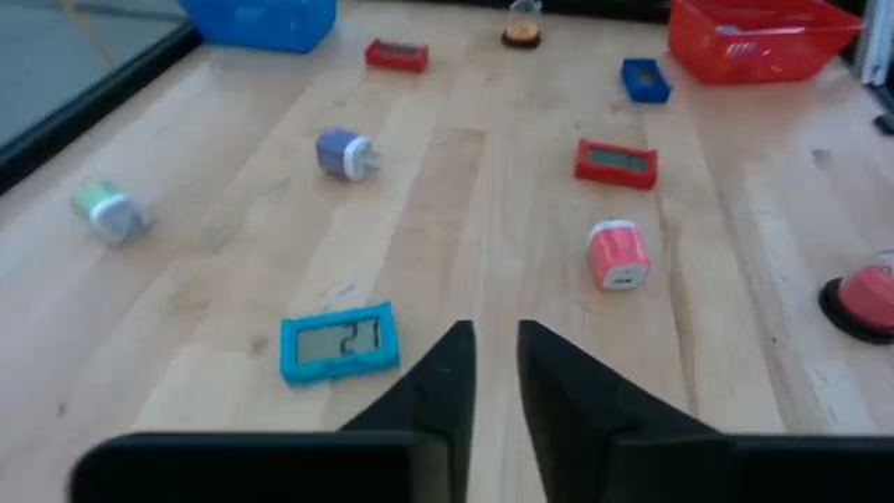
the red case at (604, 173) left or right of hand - right
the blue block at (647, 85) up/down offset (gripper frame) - 2.4 inches up
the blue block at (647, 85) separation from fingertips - 16.2 inches
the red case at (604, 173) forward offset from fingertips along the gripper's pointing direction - 10.2 inches
